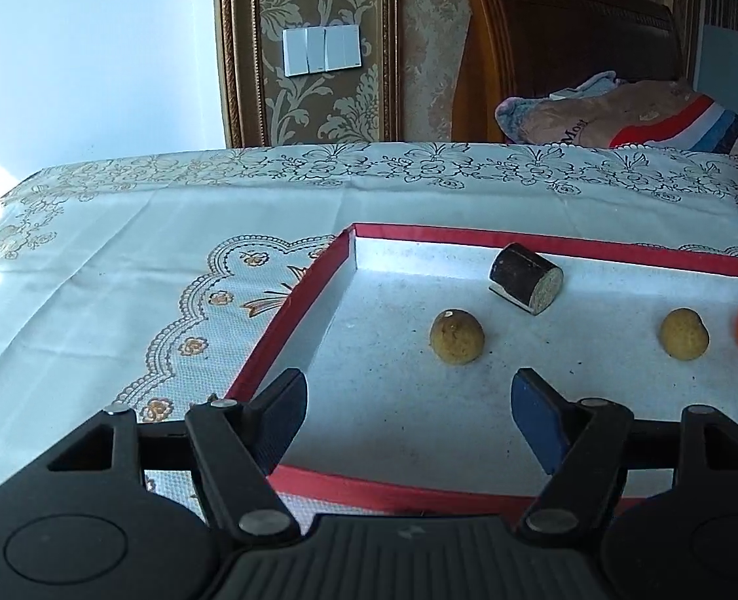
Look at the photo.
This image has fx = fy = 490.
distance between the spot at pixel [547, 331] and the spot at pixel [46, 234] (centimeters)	45.4
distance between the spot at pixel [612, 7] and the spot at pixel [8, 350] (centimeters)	198.9
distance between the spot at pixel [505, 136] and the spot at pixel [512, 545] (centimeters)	115.9
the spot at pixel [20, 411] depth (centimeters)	22.2
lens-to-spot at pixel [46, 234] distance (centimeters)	40.8
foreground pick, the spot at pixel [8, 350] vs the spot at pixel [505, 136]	spot at pixel [8, 350]
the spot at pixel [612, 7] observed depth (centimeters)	142.9
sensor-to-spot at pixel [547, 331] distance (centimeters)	27.1
